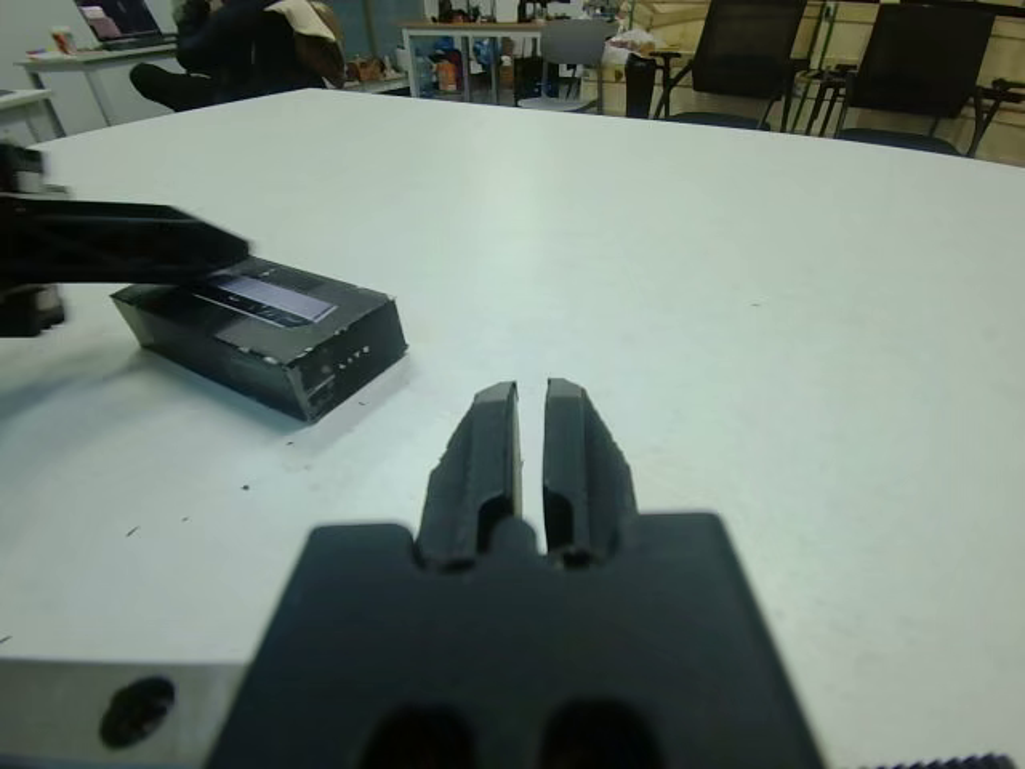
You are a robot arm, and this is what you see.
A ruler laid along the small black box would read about 12.3 cm.
